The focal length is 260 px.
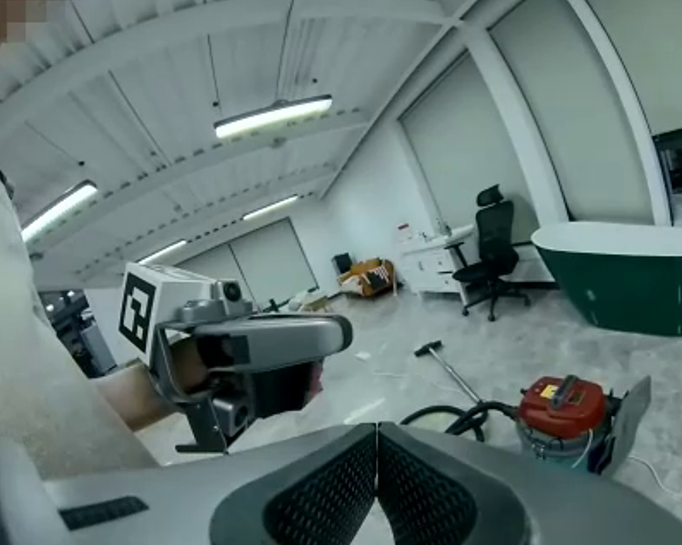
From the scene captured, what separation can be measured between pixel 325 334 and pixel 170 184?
140.18 inches

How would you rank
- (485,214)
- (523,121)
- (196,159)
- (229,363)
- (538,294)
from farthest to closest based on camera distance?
(196,159)
(485,214)
(538,294)
(523,121)
(229,363)

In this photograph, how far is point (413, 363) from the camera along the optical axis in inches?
79.68

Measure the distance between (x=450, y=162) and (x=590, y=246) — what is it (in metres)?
1.91

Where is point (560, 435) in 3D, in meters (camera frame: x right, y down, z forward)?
(0.617, 0.457, 0.500)

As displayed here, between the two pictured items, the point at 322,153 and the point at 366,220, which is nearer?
the point at 322,153

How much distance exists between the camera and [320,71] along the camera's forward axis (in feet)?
7.67

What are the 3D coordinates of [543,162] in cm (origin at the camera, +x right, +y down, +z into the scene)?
(171.1, -100.2, 179.8)

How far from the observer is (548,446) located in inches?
20.47

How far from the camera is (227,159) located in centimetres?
295.9

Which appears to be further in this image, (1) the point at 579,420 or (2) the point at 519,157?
(2) the point at 519,157

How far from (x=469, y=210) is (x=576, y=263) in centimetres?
184.8

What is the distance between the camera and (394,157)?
3601 millimetres

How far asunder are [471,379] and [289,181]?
4.50 m

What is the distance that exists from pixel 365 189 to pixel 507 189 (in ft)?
9.09

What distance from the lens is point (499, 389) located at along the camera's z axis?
1258 mm

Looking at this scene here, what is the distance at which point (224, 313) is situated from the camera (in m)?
0.21

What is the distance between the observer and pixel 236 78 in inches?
78.21

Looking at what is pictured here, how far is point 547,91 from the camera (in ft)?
5.19

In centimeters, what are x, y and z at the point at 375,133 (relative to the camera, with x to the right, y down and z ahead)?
(48.3, -213.4, 375.8)

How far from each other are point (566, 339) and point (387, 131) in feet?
11.08

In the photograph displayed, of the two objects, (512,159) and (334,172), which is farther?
(334,172)

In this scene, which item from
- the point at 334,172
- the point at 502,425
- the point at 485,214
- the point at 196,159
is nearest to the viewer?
the point at 502,425
